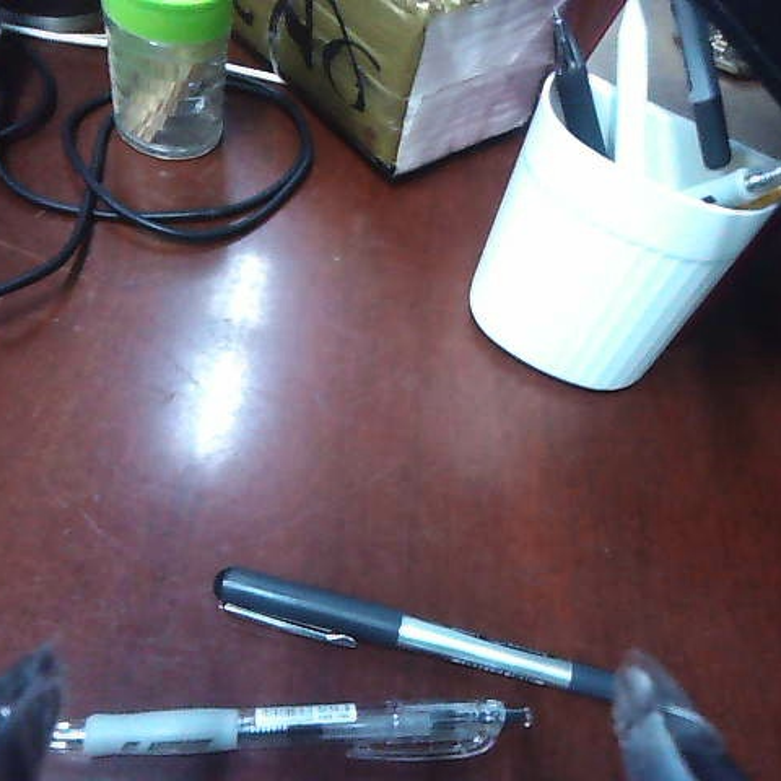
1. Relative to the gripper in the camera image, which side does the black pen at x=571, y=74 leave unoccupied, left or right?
left
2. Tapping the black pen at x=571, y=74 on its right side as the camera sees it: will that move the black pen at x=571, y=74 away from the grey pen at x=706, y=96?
yes
